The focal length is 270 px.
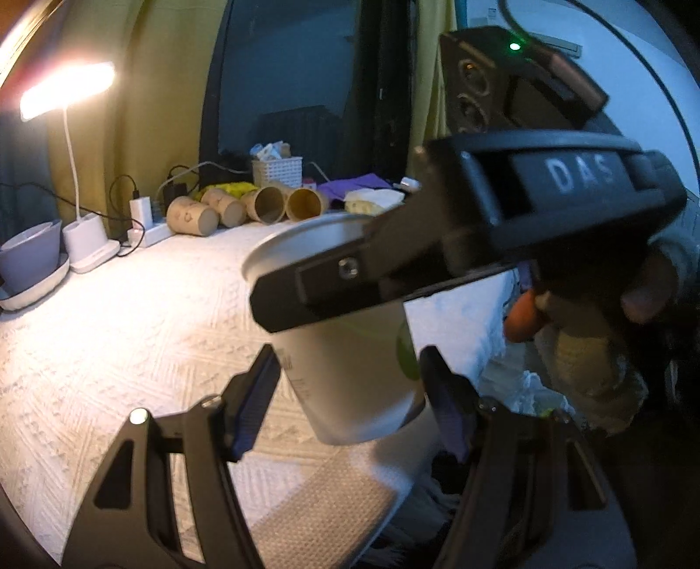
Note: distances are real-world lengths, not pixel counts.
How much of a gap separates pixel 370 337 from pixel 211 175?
63.6 centimetres

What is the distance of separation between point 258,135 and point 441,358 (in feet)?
2.507

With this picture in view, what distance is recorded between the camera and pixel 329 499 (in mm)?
99

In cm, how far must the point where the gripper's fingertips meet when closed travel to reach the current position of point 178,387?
12.4

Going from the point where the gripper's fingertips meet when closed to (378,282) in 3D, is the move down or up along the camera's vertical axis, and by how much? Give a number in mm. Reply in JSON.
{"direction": "up", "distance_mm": 35}

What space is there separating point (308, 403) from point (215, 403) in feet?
0.122

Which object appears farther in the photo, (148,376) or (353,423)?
(148,376)

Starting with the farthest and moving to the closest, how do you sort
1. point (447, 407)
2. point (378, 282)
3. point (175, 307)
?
point (175, 307), point (447, 407), point (378, 282)

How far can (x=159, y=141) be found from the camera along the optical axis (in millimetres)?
377

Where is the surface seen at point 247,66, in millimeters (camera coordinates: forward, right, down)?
(508, -270, -583)

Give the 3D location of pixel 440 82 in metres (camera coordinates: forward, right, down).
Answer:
(0.909, 0.419, -0.912)

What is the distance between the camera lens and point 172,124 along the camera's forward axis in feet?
1.255

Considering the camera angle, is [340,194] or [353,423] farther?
[340,194]

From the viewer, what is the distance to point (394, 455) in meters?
0.123

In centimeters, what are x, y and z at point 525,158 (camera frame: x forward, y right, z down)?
(3.7, 3.2, -2.2)

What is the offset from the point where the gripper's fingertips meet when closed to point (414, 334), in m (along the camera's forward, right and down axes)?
(0.091, 0.057, 0.009)

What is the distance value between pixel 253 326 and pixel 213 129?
557mm

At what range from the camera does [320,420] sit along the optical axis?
0.094 metres

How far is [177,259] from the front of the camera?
33.1 centimetres

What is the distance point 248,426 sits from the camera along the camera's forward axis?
74 millimetres

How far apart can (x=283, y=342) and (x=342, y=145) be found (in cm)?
112.8

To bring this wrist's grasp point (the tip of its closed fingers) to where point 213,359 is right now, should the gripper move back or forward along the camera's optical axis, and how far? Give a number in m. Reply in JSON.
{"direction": "forward", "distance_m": 0.048}

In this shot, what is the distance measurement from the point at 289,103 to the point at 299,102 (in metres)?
0.047

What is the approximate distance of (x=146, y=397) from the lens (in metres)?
0.133

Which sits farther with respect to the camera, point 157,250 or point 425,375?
point 157,250

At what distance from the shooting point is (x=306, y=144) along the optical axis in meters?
0.835

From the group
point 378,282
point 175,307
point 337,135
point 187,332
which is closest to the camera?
point 378,282
